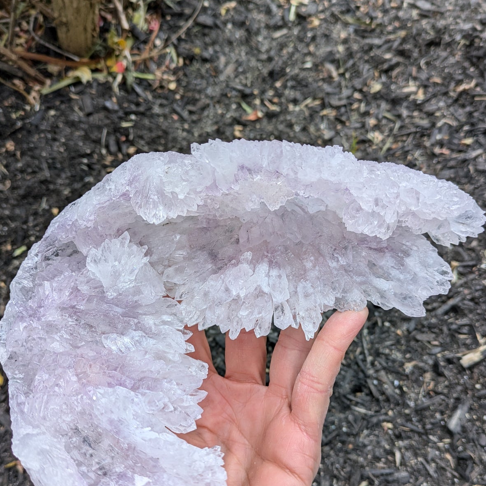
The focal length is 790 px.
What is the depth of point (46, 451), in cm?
33.5
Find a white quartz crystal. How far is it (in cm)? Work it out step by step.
Pixel: (219, 276)
Edges: (22, 459), (398, 165)
Apparent span = √((398 − 22)² + (459 − 165)²) = 477 px
Actual span ≈ 21.5 cm
Distance from the camera = focal length × actual span ÷ apparent span = 790 × 21.5 ÷ 477 = 35.6 cm
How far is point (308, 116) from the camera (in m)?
0.499
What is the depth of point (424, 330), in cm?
47.6
